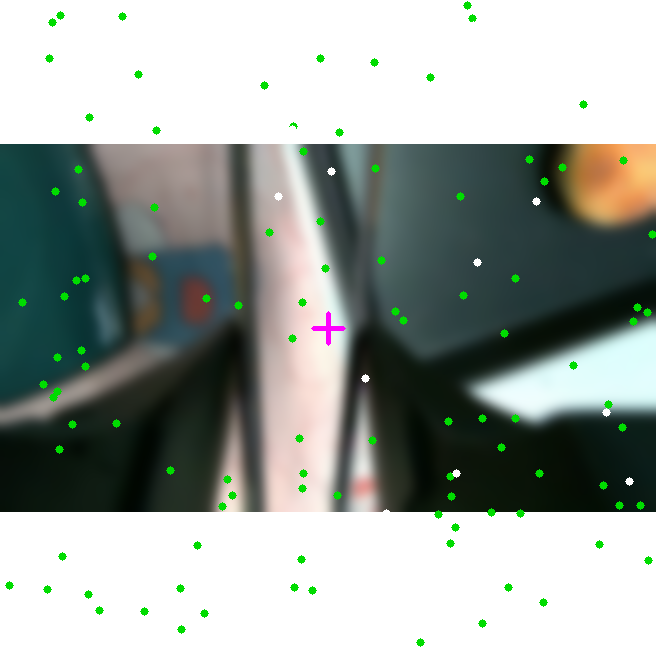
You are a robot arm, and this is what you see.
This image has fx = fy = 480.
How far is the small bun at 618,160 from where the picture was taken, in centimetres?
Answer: Roughly 23.5 centimetres
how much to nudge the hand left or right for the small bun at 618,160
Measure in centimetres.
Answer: 15.4 centimetres right
